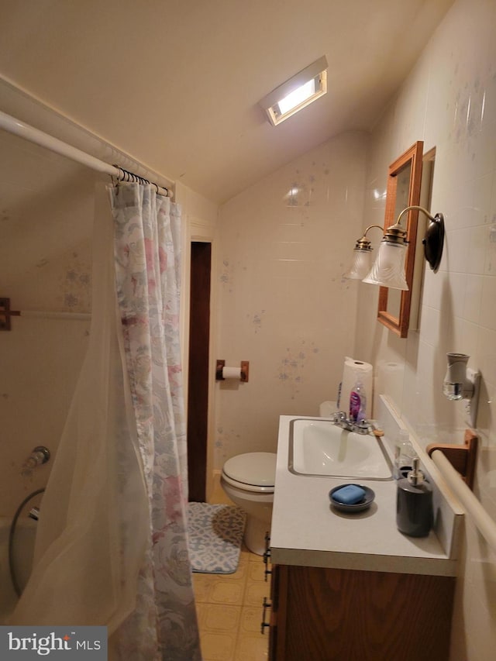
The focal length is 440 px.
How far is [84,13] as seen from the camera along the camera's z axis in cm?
74

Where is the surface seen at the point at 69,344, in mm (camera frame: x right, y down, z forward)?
(-707, 55, 1759)

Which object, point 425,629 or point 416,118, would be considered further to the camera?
point 416,118

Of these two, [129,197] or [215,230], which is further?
[215,230]

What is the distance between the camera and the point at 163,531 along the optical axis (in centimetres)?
145

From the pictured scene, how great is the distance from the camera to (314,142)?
8.05 ft

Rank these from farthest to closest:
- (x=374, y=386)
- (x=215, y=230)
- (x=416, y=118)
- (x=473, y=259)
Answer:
(x=215, y=230)
(x=374, y=386)
(x=416, y=118)
(x=473, y=259)

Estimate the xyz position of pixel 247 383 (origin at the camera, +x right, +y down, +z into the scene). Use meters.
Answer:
(0.00, 0.33, 2.82)

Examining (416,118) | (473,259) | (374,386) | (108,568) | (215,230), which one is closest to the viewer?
(473,259)

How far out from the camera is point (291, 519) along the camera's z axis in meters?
1.21

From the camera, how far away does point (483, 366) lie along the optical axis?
0.95 metres

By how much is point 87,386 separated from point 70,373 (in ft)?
2.16

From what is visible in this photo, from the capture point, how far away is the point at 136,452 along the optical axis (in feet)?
4.03

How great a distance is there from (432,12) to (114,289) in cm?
123

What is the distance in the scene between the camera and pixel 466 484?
0.99 meters

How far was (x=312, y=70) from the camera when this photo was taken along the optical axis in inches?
54.6

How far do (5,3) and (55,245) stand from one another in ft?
3.69

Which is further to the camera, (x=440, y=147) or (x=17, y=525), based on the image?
(x=17, y=525)

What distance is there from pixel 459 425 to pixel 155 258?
919mm

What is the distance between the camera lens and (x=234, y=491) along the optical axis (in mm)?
2199

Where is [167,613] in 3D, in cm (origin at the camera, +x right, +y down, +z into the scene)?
(-28, 96, 151)

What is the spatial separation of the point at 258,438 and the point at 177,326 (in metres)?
1.59

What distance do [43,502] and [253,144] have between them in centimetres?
155
